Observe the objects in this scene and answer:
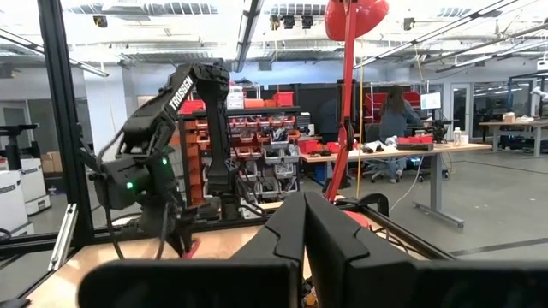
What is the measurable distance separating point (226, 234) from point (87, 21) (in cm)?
471.6

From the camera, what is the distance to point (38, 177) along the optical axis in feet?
10.688

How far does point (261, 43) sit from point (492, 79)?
4579 mm

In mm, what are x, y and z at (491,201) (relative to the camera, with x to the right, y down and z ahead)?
(2674, 571, 3391)

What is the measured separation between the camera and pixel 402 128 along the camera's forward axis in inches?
133.84

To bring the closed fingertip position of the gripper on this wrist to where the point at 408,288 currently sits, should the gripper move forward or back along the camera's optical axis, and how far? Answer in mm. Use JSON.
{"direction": "back", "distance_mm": 74}

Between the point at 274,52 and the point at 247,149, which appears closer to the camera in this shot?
the point at 247,149

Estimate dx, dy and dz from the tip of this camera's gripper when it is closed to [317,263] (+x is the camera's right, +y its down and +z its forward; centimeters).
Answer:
(0.2, 1.3, -2.8)

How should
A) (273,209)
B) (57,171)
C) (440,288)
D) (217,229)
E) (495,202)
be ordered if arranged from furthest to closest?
(57,171)
(495,202)
(273,209)
(217,229)
(440,288)

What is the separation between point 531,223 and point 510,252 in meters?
0.811

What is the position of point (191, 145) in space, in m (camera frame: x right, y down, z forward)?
(-0.792, -0.090, 2.607)

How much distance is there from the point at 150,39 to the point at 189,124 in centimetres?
256.1

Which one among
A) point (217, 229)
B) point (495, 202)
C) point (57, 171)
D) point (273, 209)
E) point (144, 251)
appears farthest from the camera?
point (57, 171)

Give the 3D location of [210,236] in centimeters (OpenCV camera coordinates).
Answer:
(-16.3, 20.3, 69.1)

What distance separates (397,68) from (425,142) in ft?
10.615

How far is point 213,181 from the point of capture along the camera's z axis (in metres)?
0.705

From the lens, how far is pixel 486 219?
2.894m

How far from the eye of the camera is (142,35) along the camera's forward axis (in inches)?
168.45

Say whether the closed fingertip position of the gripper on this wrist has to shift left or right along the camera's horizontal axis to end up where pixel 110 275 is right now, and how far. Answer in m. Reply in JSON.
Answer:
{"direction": "left", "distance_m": 0.031}

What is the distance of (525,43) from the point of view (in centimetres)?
513.6

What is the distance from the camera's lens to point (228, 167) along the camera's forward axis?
0.705 m

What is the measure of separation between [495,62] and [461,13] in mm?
1902

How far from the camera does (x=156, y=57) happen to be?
4.846 m

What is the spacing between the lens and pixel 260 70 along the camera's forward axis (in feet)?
16.996

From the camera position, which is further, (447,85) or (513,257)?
(447,85)

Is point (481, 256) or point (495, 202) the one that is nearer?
point (481, 256)

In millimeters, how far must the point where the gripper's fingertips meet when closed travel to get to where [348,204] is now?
740
